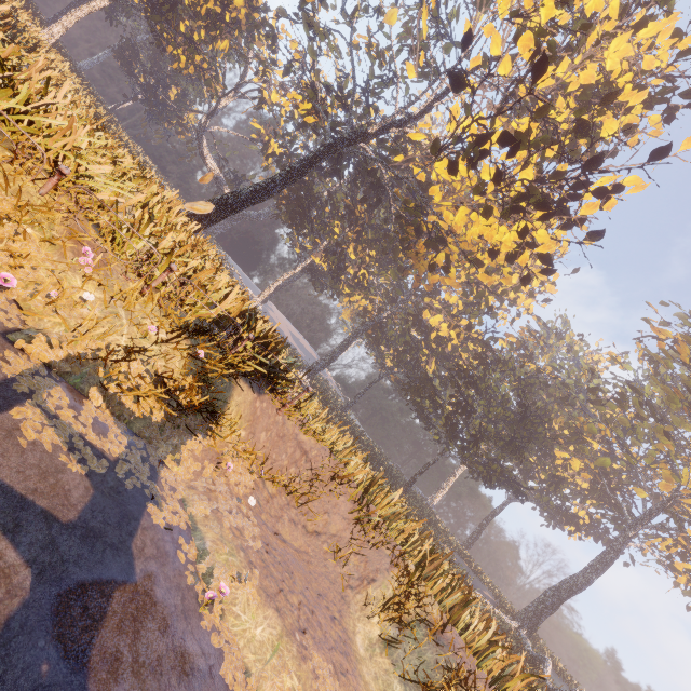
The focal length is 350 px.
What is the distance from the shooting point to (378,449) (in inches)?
1860

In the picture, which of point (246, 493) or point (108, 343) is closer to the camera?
point (108, 343)

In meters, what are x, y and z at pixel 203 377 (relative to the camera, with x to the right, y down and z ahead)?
(-2.60, 0.58, 6.34)

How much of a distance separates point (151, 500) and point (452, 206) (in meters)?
18.7

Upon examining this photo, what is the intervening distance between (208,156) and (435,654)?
53749 millimetres

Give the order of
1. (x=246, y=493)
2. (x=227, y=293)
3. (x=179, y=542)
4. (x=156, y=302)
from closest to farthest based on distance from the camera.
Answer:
(x=179, y=542) < (x=156, y=302) < (x=246, y=493) < (x=227, y=293)

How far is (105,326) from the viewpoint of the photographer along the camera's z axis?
17.3 ft

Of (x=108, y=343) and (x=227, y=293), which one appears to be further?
(x=227, y=293)

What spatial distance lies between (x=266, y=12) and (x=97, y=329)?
4488cm

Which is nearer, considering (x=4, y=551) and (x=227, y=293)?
(x=4, y=551)

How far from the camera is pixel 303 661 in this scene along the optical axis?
180 inches

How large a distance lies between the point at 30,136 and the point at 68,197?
120 centimetres

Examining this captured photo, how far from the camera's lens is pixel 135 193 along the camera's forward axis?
1227 centimetres

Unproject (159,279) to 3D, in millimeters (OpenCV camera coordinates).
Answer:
(-3441, -1227, 6383)

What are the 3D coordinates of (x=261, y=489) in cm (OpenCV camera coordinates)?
(-179, 309, 740)

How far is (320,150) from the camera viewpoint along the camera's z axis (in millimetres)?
18812

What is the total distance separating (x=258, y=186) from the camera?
17.8 m

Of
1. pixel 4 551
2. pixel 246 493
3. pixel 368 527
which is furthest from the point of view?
pixel 368 527

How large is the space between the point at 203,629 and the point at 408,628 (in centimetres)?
531

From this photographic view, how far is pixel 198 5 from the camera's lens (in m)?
31.4

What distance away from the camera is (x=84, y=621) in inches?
106

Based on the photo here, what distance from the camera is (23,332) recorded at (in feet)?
14.3

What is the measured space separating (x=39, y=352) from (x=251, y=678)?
15.0ft
